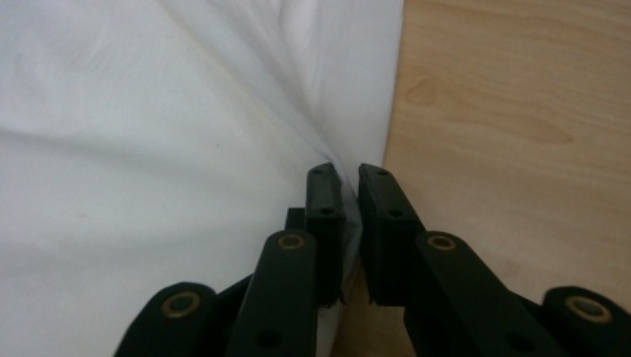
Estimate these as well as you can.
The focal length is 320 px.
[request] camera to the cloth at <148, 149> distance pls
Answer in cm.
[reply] 12.6 centimetres.
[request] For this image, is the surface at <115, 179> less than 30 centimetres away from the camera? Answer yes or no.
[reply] Yes.
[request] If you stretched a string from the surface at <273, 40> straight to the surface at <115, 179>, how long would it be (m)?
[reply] 0.088 metres.
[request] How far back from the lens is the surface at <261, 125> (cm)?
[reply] 12.3 centimetres.
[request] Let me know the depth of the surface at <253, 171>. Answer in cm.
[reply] 11.5 centimetres.
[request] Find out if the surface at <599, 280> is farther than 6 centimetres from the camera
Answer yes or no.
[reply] Yes.
